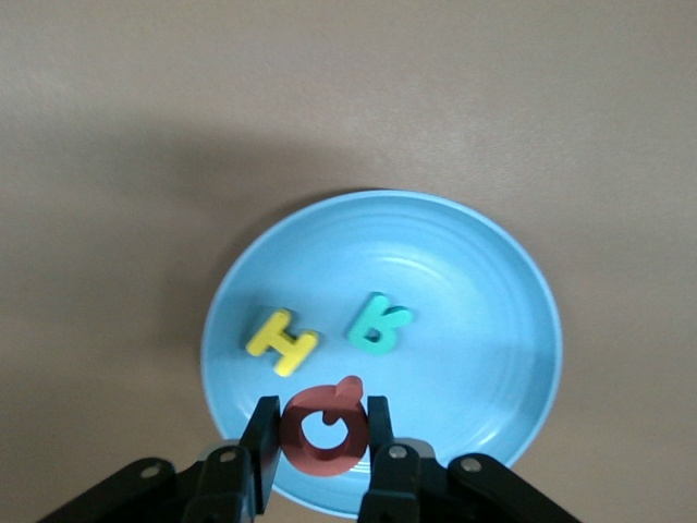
### How far into the scene is the blue plate at pixel (x=468, y=327), counting from the camera? I need it in cm. A rough figure will do. If it isn't there, say 'absent'.
Approximately 25 centimetres.

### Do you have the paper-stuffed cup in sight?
No.

